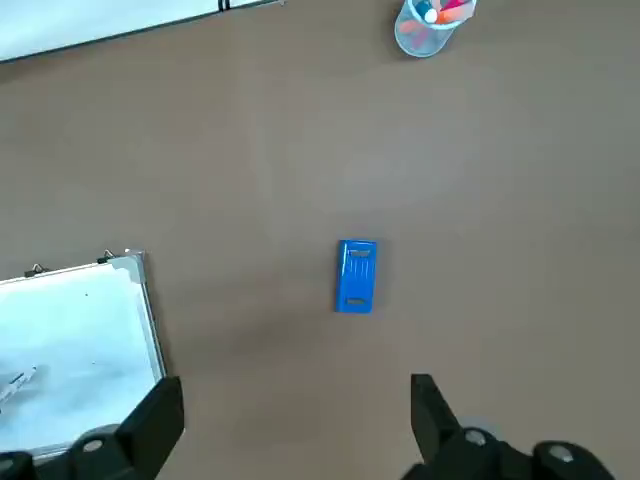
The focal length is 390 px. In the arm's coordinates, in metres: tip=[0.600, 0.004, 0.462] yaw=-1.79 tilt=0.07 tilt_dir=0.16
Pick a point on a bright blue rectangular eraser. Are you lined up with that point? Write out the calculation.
Bright blue rectangular eraser: pixel (356, 254)
Going straight down, the gripper lands at: (324, 262)
Gap right in the image ~ 0.048 m
Gap up in the image ~ 0.016 m
Image right, in the arm's axes = (cos(yaw), sin(yaw)) = (cos(-1.79), sin(-1.79)) = (-0.217, -0.976)
Image up, in the arm's axes = (-sin(yaw), cos(yaw)) = (0.976, -0.217)
Move = gap right * image right + gap up * image up = 0.048 * (-0.217, -0.976) + 0.016 * (0.976, -0.217) = (0.005, -0.050) m
New position = tip + move = (0.600, 0.004) + (0.005, -0.050) = (0.605, -0.046) m
Length of the move = sqrt(0.005**2 + (-0.050)**2) = 0.050 m
Lined up (within 0.02 m)? 0.050 >= 0.02, so no
